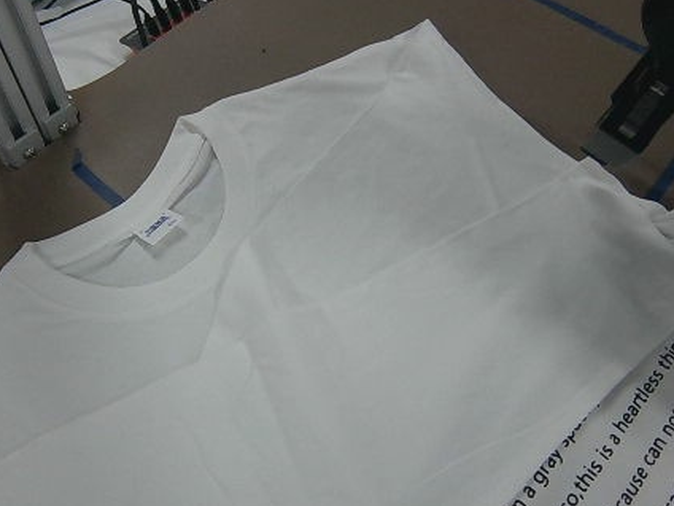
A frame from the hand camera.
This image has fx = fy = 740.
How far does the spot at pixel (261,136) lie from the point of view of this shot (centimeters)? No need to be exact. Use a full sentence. From where the picture was taken, the spot at pixel (261,136) is about 57 cm away.
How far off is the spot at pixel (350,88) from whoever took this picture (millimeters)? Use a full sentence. The spot at pixel (350,88) appears at a camera distance of 602 mm.
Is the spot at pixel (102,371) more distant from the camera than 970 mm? No
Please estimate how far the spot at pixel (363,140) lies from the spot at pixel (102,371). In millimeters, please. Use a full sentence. The distance separating the spot at pixel (363,140) and the spot at pixel (102,371) is roughly 257 mm.
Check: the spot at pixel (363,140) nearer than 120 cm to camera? Yes
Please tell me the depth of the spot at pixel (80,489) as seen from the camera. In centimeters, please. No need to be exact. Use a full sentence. From the viewpoint of this photo, the spot at pixel (80,489) is 43 cm away.
